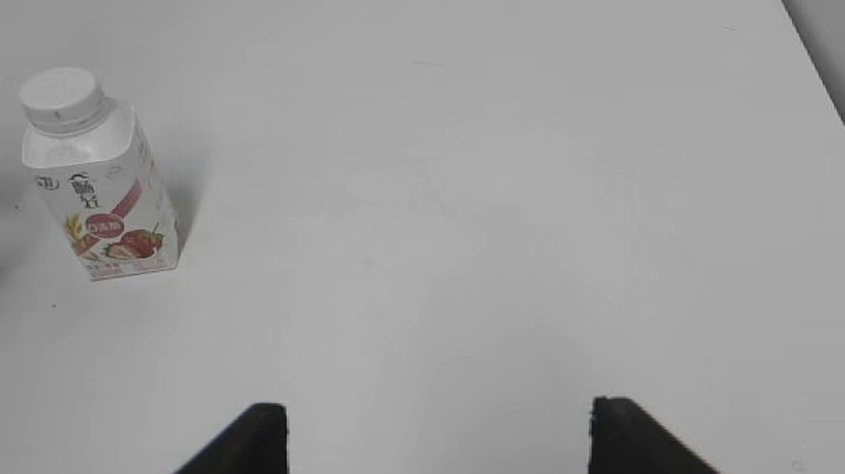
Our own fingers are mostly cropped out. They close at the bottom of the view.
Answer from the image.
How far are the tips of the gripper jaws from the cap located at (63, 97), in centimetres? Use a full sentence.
From the end effector fingertips to the cap located at (63, 97) it is 32.1 centimetres.

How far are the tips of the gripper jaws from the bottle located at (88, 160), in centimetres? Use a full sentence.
From the end effector fingertips to the bottle located at (88, 160) it is 31.8 centimetres.

